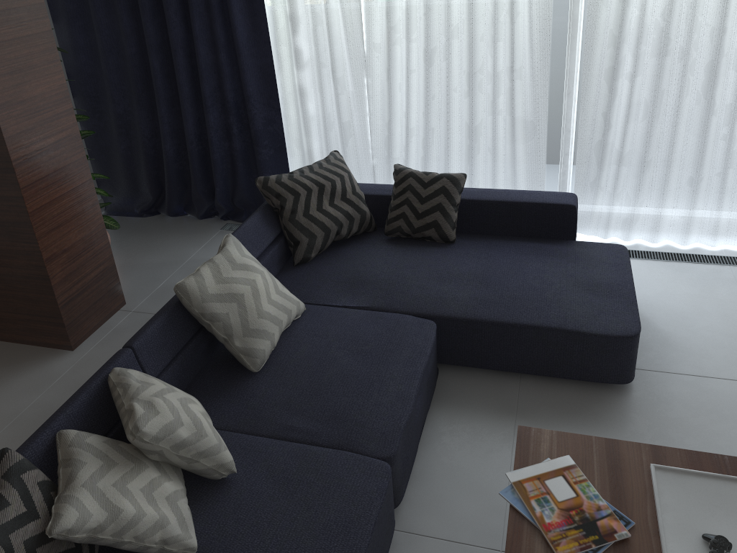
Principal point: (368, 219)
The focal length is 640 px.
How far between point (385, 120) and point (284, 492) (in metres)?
2.63

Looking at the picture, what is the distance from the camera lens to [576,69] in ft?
12.2

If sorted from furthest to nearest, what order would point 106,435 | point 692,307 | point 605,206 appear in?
point 605,206
point 692,307
point 106,435

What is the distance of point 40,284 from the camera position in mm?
3143

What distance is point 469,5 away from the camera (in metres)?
3.61

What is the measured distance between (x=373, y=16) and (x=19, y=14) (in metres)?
1.90

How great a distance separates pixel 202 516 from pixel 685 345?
2285mm

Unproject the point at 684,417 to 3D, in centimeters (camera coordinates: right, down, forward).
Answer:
(128, 80, 257)

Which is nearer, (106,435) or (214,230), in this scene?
(106,435)

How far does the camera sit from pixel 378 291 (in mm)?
3000

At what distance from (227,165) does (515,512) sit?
328cm

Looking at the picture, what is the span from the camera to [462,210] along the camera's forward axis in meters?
3.50

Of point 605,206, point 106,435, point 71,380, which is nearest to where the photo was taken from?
point 106,435

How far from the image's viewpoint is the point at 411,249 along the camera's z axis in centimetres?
334

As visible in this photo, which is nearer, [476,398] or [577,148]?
[476,398]

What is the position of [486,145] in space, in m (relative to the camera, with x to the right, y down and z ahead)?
(0.74, -0.47, 4.01)

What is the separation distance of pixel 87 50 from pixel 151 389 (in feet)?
10.5

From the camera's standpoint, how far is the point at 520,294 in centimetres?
290

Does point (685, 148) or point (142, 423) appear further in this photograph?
point (685, 148)

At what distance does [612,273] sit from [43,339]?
2.89m

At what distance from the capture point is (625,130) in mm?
3643

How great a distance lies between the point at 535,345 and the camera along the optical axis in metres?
2.75

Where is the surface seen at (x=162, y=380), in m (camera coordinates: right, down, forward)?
(-0.76, 0.59, 2.34)
